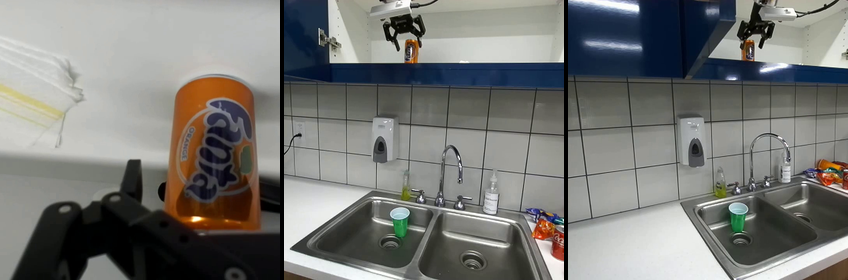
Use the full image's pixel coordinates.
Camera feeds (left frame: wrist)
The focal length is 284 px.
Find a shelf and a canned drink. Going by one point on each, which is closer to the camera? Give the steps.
Shelf: at (130, 109), depth ≈ 23.8 cm
Canned drink: at (217, 148), depth ≈ 16.7 cm
Depths: 16.7 < 23.8
Closer: canned drink
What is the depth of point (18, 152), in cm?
34.7
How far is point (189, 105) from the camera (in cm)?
18.7
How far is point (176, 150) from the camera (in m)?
0.182
